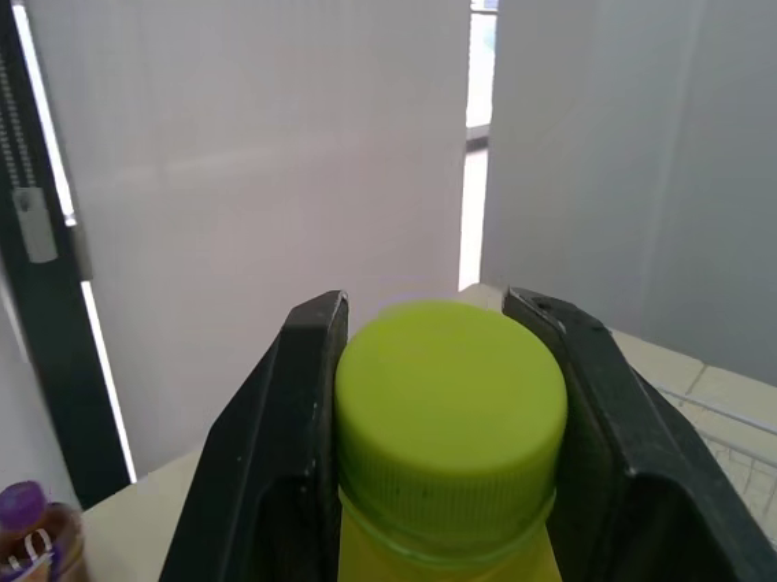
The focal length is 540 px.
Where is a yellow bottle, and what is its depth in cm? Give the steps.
Position in the image: (452, 396)
Endpoints: (337, 441), (559, 441)
Apparent size = 559 - 337 = 222 px
True size: about 2.7 cm
Depth = focal length * true size / apparent size = 540 * 2.7 / 222 = 6.6 cm
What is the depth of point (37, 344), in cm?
58.7
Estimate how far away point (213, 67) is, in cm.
63.6
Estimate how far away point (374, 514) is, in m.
0.068
